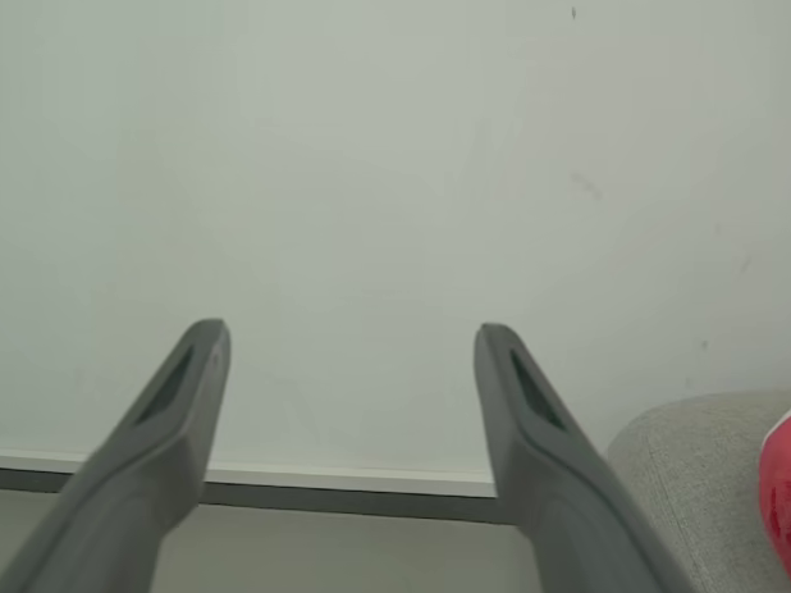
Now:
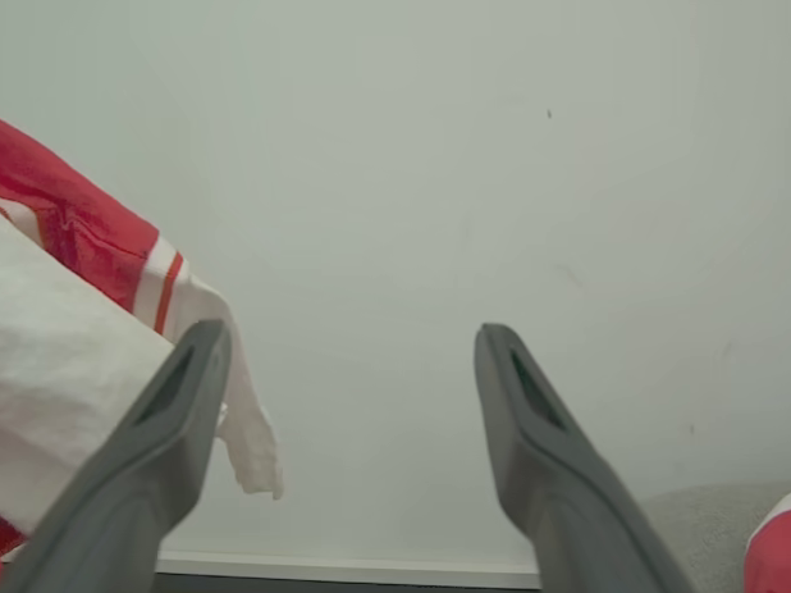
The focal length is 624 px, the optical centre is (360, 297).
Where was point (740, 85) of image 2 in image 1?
out of view
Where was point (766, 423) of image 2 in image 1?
[780, 339]
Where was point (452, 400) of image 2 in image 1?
[462, 311]
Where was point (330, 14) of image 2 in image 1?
out of view
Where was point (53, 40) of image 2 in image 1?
out of view
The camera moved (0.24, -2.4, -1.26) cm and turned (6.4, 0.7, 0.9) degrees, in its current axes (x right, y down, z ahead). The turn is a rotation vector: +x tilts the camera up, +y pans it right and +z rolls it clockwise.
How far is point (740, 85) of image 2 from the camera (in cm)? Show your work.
In image 1: out of view, so can't triangulate
Estimated depth ≈ 56.6 cm
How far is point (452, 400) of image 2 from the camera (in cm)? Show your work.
In image 1: (462, 311)
Lens distortion: small
With the camera's turn undone = (462, 311) rotated by (-6.4, -0.7, -0.9) degrees = (456, 380)
Shift in y = 380 - 400 = -20 px
Pixels from centre = 380 - 297 = 83 px
Depth = (focal length × move down - pixels from centre × move ahead) / shift = (624 × (-2.4) - 83 × (-1.26)) / (-20) = (-1497.6 - (-104.58)) / (-20) = -1393.02 / (-20) = 69.7 cm
